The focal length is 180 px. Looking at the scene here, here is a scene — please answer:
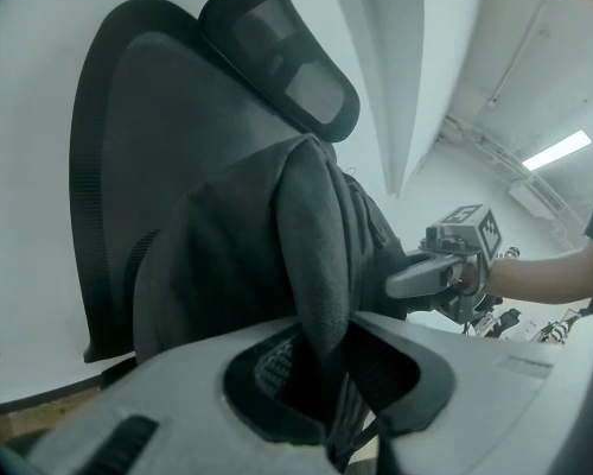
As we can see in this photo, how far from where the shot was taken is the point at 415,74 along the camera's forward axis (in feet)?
1.485

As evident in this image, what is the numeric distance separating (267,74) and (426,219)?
159.48 inches

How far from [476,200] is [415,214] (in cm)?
141.6

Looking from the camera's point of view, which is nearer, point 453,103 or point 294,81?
point 294,81

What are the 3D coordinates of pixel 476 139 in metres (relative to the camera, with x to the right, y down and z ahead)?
(3.269, -1.820, 2.039)

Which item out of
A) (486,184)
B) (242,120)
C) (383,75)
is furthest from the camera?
(486,184)

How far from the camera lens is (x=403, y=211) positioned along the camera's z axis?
3.395 meters

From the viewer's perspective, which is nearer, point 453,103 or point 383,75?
point 383,75

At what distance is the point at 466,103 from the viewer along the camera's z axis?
5.151 feet

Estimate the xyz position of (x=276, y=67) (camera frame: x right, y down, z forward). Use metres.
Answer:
(-0.045, -0.293, 0.238)

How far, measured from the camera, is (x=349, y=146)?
790 millimetres

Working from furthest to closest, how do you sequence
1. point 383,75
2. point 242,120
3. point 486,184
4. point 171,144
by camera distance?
point 486,184 > point 383,75 > point 242,120 > point 171,144

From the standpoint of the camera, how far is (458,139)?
244.5 centimetres

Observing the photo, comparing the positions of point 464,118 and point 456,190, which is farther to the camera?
point 456,190

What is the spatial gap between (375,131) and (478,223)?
38.75 inches

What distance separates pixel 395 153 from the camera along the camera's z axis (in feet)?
4.536

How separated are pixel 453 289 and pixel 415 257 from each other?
0.227 feet

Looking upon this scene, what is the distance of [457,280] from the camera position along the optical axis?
0.168 metres

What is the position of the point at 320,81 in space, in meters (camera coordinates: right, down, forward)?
(0.041, -0.332, 0.301)

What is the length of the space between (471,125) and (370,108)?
3153 mm

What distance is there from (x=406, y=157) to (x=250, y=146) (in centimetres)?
152.8

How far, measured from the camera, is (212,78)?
0.199 metres

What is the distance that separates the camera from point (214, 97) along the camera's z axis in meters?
0.218
